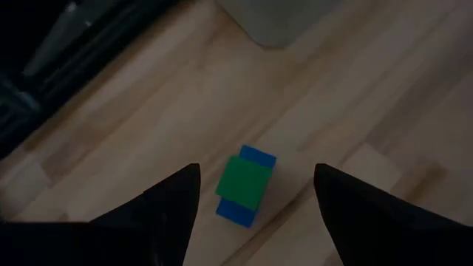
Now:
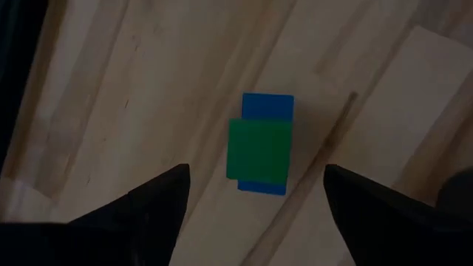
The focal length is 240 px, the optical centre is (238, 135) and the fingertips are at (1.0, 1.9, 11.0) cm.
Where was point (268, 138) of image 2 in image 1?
[253, 174]
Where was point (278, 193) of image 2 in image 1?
[245, 224]
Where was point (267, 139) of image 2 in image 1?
[253, 174]
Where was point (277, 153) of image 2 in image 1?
[257, 186]
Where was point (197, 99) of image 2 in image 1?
[206, 141]
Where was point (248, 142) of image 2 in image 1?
[240, 172]
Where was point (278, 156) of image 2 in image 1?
[257, 188]
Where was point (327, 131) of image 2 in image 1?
[293, 195]
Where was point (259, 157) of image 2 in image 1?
[244, 184]
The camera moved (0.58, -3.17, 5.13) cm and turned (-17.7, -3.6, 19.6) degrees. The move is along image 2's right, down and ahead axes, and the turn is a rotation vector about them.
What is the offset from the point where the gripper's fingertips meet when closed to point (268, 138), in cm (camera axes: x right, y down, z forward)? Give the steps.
Match in image 1: (253, 174)
Lens distortion: small
Corrected for the turn = (253, 174) rotated by (17.7, 3.6, -19.6) degrees = (268, 91)
Shift in y = 91 - 138 = -47 px
Pixels from centre = 91 - 135 = -44 px
Depth = (focal length * move down - pixels from centre * move ahead) / shift = (240 * (-3.17) - (-44) * 5.13) / (-47) = (-760.8 - (-225.72)) / (-47) = -535.08 / (-47) = 11.4 cm
Right of the camera = (x - centre x) * depth / focal length = (268 - 238) * 11.4 / 240 = 1.4 cm
Down from the camera = (y - centre y) * depth / focal length = (138 - 135) * 11.4 / 240 = 0.1 cm
From the fingertips = (right, down, depth) - fingertips = (1.4, 0.1, 11.4) - (1.0, 1.9, 11.0) = (0.4, -1.8, 0.4) cm
Would closing now pinch that exact spot? maybe
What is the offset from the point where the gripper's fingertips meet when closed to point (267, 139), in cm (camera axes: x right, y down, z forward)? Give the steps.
Match in image 1: (253, 174)
Lens distortion: small
Corrected for the turn = (253, 174) rotated by (17.7, 3.6, -19.6) degrees = (268, 91)
Shift in y = 91 - 139 = -48 px
Pixels from centre = 91 - 135 = -44 px
Depth = (focal length * move down - pixels from centre * move ahead) / shift = (240 * (-3.17) - (-44) * 5.13) / (-48) = (-760.8 - (-225.72)) / (-48) = -535.08 / (-48) = 11.1 cm
Right of the camera = (x - centre x) * depth / focal length = (267 - 238) * 11.1 / 240 = 1.3 cm
Down from the camera = (y - centre y) * depth / focal length = (139 - 135) * 11.1 / 240 = 0.2 cm
From the fingertips = (right, down, depth) - fingertips = (1.3, 0.2, 11.1) - (1.0, 1.9, 11.0) = (0.3, -1.7, 0.1) cm
Would closing now pinch that exact spot? maybe
